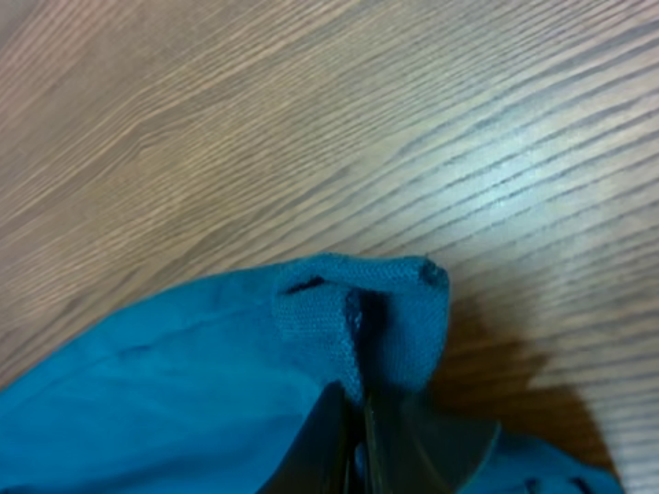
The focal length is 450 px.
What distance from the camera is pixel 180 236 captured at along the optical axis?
0.33 metres

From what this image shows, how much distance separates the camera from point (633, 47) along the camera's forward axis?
0.20 meters

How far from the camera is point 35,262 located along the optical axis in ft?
1.34

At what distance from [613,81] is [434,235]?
0.375 feet

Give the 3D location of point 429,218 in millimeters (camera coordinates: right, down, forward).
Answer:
(56, -16, 247)

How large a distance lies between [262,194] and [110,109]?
162 mm

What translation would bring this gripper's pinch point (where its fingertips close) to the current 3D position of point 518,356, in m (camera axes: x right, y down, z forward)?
(0.093, 0.023, 0.132)

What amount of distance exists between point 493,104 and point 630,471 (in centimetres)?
19.4

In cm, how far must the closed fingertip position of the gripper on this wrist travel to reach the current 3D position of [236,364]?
21.2

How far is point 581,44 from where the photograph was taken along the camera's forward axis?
0.21 m

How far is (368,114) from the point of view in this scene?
10.30 inches

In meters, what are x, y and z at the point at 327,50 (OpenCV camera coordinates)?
(-0.001, -0.121, 0.273)

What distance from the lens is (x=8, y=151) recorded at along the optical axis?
0.42 m

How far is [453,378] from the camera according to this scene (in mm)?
242

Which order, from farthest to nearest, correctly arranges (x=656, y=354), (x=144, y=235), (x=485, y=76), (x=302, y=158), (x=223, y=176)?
(x=144, y=235), (x=223, y=176), (x=302, y=158), (x=485, y=76), (x=656, y=354)

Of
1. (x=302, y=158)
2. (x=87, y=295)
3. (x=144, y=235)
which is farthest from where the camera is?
(x=87, y=295)

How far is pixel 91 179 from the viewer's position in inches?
14.68

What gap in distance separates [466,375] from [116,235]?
0.28 meters

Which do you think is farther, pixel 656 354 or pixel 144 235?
pixel 144 235

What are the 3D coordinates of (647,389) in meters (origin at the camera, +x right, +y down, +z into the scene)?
(0.151, 0.067, 0.201)

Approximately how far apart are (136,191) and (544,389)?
0.31 metres

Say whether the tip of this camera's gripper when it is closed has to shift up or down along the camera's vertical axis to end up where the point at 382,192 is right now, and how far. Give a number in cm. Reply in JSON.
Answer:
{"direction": "up", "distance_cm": 6.6}

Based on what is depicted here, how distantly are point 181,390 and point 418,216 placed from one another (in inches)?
8.26

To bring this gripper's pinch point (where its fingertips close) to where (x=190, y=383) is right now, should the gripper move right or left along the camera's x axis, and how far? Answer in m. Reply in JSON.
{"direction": "left", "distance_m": 0.103}

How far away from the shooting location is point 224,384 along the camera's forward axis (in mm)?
304

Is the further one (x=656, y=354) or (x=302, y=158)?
(x=302, y=158)

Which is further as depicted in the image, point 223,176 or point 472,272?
point 223,176
